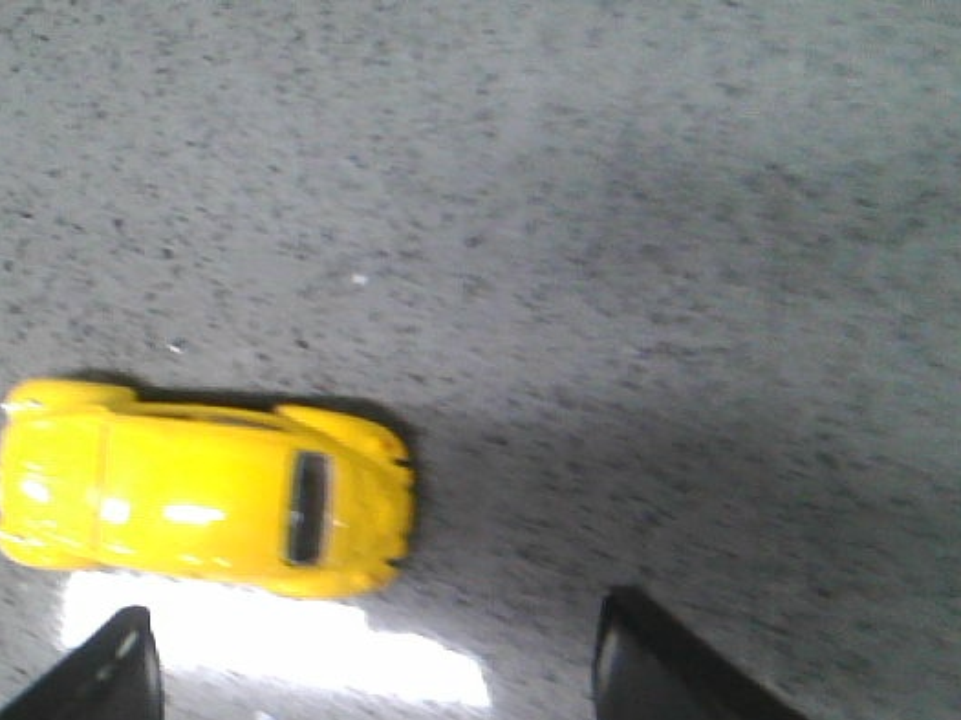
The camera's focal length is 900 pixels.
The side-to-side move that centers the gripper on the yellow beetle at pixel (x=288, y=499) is 0.023 metres to the left.
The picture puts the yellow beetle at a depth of 0.208 metres.
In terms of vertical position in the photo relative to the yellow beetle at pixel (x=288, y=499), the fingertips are further down.
